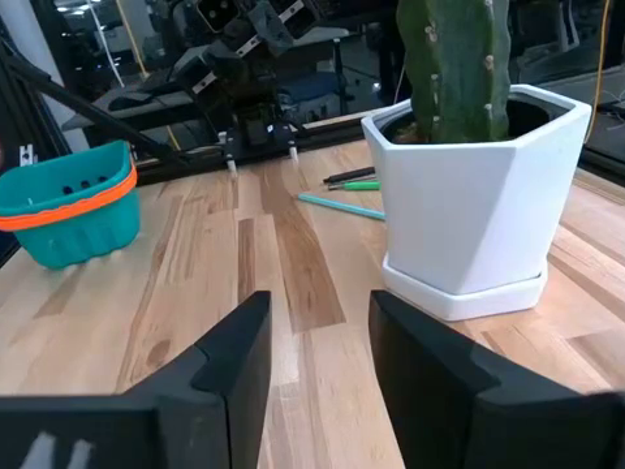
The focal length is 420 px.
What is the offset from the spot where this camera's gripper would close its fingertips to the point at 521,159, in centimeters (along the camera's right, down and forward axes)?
(11.7, -6.2, 14.1)

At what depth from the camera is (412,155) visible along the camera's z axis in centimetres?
26.7

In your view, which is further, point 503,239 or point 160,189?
point 160,189

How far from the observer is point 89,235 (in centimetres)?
47.1

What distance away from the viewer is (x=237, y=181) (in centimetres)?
65.1

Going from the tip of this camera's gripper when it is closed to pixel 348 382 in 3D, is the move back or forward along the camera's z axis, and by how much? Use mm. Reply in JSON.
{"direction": "forward", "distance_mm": 179}

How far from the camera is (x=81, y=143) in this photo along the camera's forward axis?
0.728 metres

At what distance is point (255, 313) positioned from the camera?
0.288 ft

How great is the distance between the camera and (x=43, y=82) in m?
0.619

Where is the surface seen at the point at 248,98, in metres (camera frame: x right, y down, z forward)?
(-0.107, -0.224, 0.689)

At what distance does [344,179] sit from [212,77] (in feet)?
0.719

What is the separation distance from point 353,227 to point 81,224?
30.5 centimetres

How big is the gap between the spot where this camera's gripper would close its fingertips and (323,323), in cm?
23.8

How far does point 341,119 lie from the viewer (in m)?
0.830

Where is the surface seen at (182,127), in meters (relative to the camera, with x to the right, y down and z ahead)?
(-0.351, -0.290, 1.121)

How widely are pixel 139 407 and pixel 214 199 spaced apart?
1.929ft

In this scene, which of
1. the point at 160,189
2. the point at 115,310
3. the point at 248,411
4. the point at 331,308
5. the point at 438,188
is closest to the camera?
the point at 248,411

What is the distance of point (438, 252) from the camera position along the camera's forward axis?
305 mm

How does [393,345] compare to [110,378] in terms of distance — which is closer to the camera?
[393,345]

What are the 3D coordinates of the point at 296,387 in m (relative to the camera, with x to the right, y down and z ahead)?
(-0.012, 0.105, 0.290)

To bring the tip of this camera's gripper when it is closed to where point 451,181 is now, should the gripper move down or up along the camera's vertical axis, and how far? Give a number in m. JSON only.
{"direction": "up", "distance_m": 0.051}

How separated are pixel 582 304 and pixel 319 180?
0.364m

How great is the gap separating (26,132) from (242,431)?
0.761 meters

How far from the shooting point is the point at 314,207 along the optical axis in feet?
1.733

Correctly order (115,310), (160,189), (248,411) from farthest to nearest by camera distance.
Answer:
(160,189), (115,310), (248,411)

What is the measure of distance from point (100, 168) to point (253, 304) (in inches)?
25.02
